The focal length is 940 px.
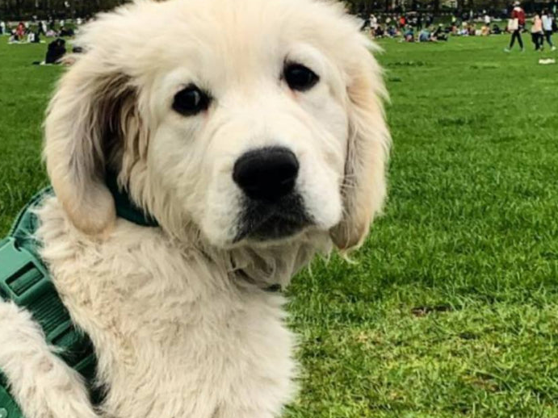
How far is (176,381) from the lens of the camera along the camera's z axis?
2051 mm

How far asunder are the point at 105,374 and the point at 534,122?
12.9 meters

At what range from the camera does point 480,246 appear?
681cm

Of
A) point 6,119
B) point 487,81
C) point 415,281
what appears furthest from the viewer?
point 487,81

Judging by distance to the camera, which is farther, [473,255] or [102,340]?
[473,255]

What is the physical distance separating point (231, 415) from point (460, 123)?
12.6 meters

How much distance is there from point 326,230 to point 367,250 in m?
4.35

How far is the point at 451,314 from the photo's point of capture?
546cm

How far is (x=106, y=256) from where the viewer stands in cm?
220

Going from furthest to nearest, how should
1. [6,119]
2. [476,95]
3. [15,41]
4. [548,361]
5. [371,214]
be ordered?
[15,41] > [476,95] > [6,119] > [548,361] > [371,214]

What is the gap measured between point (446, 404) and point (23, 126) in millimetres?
11263

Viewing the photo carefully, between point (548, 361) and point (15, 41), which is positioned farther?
point (15, 41)

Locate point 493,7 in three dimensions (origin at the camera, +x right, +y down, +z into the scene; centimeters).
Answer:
(1750, -1644, 7734)

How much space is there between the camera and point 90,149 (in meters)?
2.38

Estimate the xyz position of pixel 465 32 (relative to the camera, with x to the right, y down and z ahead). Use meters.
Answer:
(12.14, -11.50, 61.74)

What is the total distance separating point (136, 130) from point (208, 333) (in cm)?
59

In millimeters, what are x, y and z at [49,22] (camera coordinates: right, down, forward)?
(-13313, -10850, 54180)

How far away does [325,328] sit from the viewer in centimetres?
527

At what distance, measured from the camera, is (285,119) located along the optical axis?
2262mm

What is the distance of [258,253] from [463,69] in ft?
84.3

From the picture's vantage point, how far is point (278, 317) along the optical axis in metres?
2.40

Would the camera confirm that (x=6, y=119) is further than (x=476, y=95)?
No

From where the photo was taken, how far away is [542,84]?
21.4m
